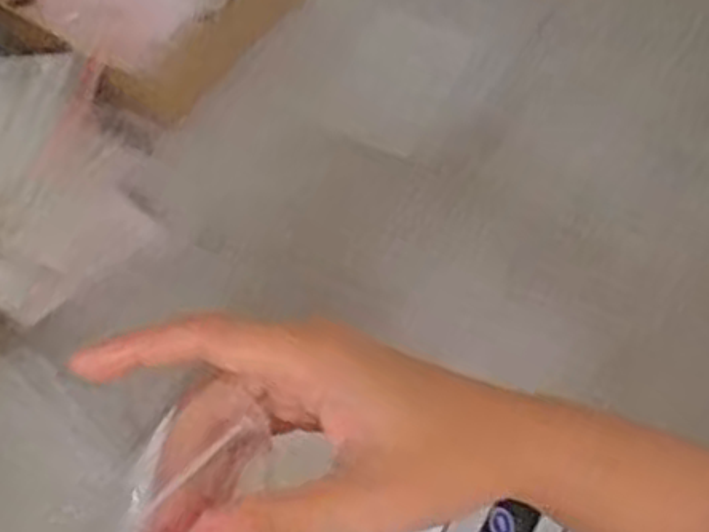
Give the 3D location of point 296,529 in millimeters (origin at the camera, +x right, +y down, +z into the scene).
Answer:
(-16, 78, 301)

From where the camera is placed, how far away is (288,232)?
2.161ft

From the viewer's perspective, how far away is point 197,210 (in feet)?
2.14

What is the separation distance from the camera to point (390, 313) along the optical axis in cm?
65.6

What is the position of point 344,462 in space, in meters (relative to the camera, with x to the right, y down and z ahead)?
(-0.002, 0.059, 0.305)

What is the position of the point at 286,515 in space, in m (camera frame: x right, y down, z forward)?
(-0.019, 0.073, 0.300)

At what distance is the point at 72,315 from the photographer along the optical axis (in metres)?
0.61

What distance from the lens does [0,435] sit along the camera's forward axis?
0.57 m

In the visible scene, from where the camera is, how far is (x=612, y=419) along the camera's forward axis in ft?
1.11

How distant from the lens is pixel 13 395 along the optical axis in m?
0.58

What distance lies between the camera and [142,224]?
2.106 feet

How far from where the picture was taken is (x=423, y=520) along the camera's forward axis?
1.006 ft
